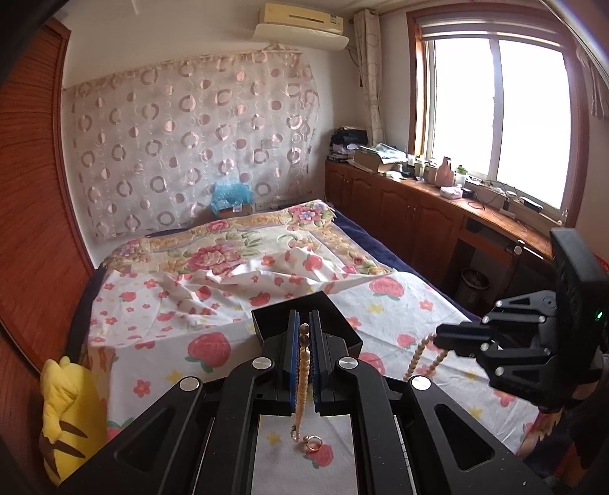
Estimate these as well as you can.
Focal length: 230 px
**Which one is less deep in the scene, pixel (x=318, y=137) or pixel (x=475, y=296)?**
pixel (x=475, y=296)

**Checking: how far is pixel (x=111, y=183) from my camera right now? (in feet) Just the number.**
4.6

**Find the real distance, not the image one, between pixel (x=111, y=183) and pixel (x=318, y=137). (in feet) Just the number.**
6.5

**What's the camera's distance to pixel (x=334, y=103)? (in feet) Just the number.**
6.5

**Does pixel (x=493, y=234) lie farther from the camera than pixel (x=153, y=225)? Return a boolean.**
False

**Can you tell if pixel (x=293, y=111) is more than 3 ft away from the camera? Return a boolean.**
True

